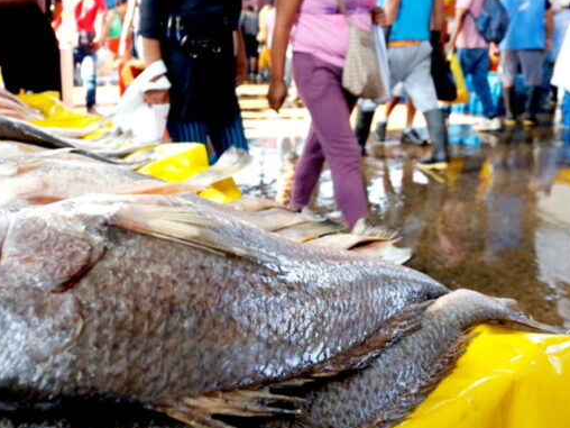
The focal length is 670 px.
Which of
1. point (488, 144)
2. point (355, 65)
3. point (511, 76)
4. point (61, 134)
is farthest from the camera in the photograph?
point (511, 76)

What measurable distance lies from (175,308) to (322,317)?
0.88 ft

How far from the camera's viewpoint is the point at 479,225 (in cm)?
514

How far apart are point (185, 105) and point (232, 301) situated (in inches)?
110

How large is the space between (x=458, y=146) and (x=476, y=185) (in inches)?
92.0

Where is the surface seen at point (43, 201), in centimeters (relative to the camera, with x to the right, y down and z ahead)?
(-59, -3, 160)

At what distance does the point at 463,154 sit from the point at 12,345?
776cm

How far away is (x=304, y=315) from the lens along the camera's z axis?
1.07 meters

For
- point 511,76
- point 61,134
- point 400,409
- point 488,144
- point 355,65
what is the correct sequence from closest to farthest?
point 400,409 < point 61,134 < point 355,65 < point 488,144 < point 511,76

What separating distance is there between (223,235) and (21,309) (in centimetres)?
35

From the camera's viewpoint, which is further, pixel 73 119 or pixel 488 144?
pixel 488 144

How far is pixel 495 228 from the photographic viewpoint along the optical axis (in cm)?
505

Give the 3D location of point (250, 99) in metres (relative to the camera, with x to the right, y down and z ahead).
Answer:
(-0.74, -2.45, 14.24)

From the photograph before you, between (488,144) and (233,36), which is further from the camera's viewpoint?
(488,144)

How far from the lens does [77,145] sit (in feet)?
8.86

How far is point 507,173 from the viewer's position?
7.05m

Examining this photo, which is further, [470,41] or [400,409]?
[470,41]

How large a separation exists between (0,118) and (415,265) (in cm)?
261

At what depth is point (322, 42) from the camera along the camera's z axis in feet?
12.5

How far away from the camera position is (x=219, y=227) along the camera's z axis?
1092 millimetres

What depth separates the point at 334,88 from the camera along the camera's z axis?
3.89 metres

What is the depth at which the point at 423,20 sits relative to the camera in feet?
21.1

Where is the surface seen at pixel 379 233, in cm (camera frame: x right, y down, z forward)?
(24, 5, 168)
